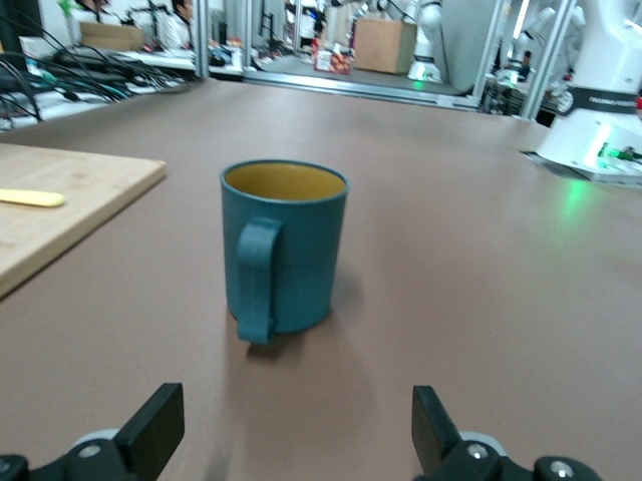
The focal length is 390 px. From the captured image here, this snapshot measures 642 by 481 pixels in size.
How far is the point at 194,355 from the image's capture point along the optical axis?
0.230 m

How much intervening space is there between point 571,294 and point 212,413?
12.17 inches

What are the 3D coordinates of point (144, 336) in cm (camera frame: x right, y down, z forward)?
(-11.1, 5.7, 24.0)

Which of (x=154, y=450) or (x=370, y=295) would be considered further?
(x=370, y=295)

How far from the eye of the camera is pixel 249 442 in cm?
18.5

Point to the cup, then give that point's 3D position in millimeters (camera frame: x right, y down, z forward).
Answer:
(284,249), at (-22, 2, 217)

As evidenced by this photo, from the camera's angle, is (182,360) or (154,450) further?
(182,360)

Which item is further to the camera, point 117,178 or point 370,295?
point 117,178

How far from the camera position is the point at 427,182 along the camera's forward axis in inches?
22.94

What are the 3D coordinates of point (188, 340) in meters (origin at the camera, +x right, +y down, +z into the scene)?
(-0.084, 0.059, 0.241)

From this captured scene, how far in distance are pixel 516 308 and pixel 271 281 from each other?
21.0 cm

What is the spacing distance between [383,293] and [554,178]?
545 mm

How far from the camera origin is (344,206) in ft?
0.768

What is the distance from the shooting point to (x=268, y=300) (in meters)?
0.210

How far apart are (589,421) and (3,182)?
521mm

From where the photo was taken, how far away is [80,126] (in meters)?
0.665

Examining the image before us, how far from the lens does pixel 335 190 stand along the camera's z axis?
25.3cm

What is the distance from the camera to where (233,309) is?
0.258 m
